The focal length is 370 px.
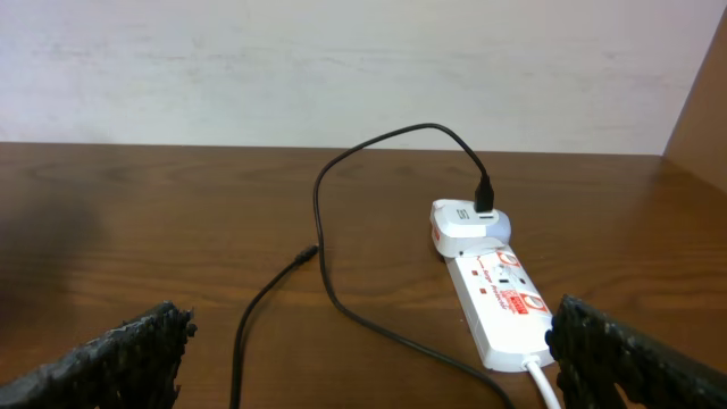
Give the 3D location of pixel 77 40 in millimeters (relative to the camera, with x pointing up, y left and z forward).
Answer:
(231, 401, 519)

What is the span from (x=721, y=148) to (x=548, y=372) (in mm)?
525

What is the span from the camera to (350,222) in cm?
43.2

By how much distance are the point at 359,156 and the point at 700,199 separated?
483 mm

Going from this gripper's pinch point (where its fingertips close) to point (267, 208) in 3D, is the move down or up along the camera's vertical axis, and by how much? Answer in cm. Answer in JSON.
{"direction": "up", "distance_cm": 2.8}

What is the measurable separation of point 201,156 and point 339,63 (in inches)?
10.27

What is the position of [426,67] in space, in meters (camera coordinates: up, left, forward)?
(0.204, -0.100, 0.555)

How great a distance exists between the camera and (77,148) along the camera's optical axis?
604mm

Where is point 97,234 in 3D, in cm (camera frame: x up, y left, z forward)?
(-3.5, 29.2, 40.5)

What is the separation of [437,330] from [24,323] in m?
0.340

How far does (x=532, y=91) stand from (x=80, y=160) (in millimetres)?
714

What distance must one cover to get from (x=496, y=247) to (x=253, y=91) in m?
0.422

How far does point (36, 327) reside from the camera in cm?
29.8

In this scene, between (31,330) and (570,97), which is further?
(570,97)

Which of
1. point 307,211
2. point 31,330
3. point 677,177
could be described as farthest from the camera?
point 677,177

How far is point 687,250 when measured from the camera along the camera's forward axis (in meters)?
0.405

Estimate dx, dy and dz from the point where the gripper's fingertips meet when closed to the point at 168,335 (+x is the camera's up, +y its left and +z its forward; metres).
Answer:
(0.003, 0.045, -0.008)

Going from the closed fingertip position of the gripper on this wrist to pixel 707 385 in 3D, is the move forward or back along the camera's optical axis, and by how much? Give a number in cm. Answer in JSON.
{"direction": "back", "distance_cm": 3.8}

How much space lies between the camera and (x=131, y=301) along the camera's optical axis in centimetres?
32.3

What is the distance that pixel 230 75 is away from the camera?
55.1 centimetres

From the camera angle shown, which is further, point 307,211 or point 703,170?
point 703,170

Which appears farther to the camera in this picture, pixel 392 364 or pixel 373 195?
pixel 373 195

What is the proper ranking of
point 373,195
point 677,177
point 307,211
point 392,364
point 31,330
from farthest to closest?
point 677,177 > point 373,195 > point 307,211 > point 31,330 > point 392,364

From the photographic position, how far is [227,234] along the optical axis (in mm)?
408

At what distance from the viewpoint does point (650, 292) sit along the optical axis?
34.7 centimetres

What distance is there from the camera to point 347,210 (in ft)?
1.482

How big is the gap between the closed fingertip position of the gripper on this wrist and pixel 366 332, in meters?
0.215
